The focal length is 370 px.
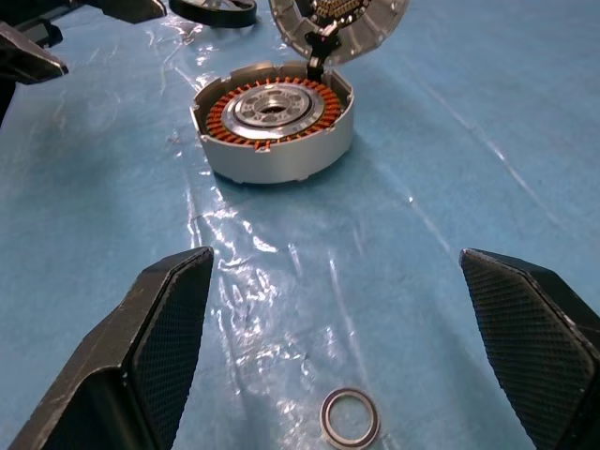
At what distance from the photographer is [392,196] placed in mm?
199

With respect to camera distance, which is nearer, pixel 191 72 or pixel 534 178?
pixel 534 178

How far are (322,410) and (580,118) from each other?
9.39 inches

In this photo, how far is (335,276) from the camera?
0.172 m

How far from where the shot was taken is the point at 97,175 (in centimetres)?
23.6

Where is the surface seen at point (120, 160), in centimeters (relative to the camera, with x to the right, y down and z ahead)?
(-11.6, -4.4, 24.3)

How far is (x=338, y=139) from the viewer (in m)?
0.196

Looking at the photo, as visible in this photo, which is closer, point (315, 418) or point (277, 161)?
point (315, 418)

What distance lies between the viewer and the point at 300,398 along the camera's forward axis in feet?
0.459

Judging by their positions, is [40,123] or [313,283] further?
[40,123]

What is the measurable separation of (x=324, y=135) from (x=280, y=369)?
4.42 inches

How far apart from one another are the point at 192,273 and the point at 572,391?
2.98 inches

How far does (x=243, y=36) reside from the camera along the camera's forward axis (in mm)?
355

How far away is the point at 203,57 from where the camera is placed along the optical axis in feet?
1.094

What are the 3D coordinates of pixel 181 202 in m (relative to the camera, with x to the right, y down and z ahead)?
(-0.065, -0.014, 0.213)

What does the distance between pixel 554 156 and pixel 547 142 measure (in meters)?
0.012

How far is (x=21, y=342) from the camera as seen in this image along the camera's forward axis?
0.161 m

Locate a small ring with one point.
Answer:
[349, 418]
